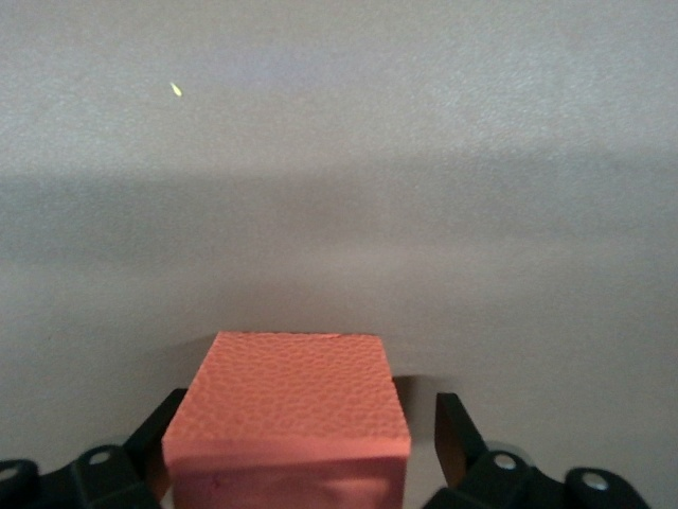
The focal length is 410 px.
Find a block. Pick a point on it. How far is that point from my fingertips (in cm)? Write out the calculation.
Where the fingertips would meet: pixel (316, 414), depth ≈ 16.4 cm
Block: pixel (288, 421), depth ≈ 10.5 cm
Forward = object depth - fingertip depth = 10.5 - 16.4 = -5.9 cm
Right of the fingertips ≈ -0.3 cm
Down from the fingertips ≈ -2.1 cm
Straight-line distance = √(forward² + right² + down²) = √((-5.9)² + (-0.3)² + (-2.1)²) = 6.3 cm
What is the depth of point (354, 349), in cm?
14.1
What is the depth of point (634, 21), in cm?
13.2
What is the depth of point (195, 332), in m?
0.15
